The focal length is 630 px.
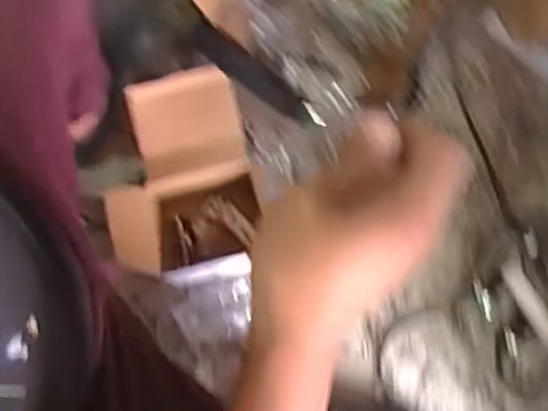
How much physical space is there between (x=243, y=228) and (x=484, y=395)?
41.3 centimetres

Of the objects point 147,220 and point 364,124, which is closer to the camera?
point 364,124

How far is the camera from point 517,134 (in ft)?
3.227

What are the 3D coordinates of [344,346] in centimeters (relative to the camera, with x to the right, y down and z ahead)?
(10.3, 20.5, 92.2)

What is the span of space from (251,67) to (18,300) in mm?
492

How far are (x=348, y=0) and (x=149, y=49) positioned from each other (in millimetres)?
323

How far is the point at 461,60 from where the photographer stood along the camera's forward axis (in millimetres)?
932

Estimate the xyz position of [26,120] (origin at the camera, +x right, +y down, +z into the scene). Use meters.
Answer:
(-0.232, -0.079, 0.603)

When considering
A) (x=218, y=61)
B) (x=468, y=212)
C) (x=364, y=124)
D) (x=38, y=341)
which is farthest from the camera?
(x=468, y=212)

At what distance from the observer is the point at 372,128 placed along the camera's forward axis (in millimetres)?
324

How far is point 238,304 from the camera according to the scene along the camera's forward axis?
2.934ft

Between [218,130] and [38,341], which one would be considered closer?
[38,341]

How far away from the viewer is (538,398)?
854 millimetres

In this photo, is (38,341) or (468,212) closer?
(38,341)

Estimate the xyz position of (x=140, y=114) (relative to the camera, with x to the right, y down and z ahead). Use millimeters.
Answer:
(-181, -123, 864)

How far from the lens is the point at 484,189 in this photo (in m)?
0.909

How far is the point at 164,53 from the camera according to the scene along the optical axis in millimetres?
982

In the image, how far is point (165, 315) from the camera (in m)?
0.916

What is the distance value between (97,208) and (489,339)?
1.942 ft

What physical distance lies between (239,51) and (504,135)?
0.463 meters

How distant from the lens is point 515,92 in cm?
93.1

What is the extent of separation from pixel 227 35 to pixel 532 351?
1.933 feet

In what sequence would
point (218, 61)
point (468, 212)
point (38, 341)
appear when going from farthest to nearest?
point (468, 212) → point (218, 61) → point (38, 341)
